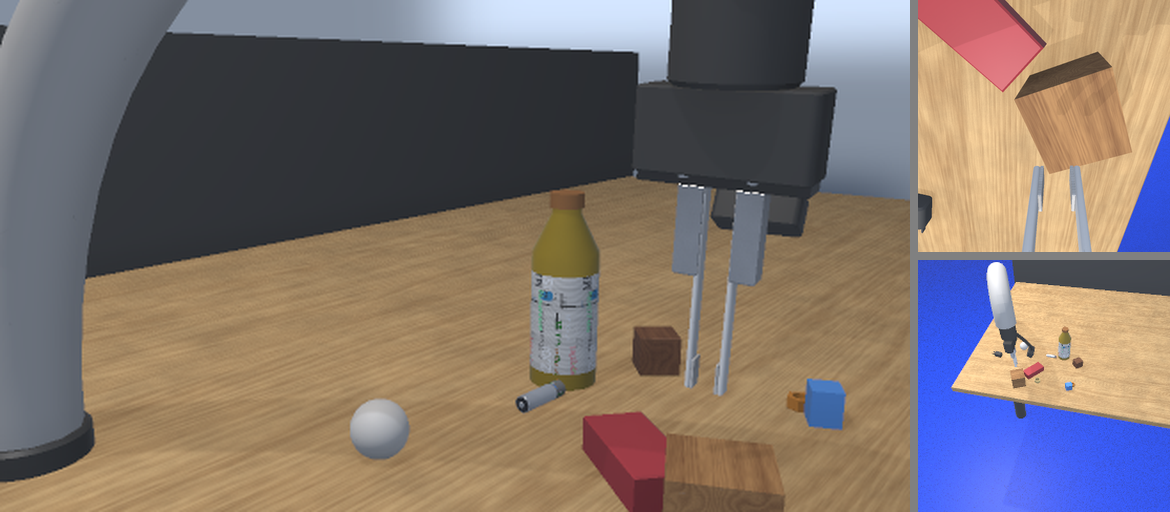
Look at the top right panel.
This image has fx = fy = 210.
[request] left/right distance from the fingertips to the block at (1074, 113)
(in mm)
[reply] 11 mm right.
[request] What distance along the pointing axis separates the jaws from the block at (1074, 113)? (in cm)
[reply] 4.2 cm.
